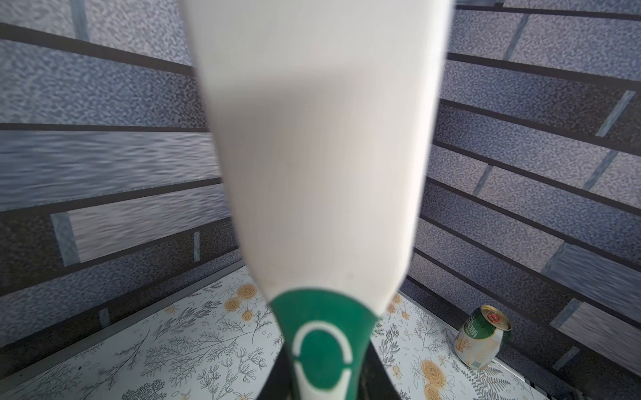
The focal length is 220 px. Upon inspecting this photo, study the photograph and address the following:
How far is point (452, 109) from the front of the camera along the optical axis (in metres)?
0.512

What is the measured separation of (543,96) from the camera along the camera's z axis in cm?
42.3

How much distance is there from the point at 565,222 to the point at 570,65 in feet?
0.886

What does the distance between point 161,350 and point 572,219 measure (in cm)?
76.2

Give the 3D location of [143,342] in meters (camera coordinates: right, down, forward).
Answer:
(-0.286, 0.213, 0.355)

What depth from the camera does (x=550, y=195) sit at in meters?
0.444

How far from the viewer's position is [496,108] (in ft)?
1.532

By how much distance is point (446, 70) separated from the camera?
0.505 m

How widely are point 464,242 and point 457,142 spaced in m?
0.228

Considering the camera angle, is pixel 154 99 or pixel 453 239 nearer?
pixel 154 99

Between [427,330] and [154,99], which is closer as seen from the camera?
[154,99]

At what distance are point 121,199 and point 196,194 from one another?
0.109m

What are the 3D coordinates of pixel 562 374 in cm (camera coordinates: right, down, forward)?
(52.5, 36.5, 49.5)

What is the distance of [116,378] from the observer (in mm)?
311

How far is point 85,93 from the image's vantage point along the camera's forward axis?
260 mm

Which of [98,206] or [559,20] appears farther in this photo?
[559,20]

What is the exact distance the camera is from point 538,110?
432 millimetres
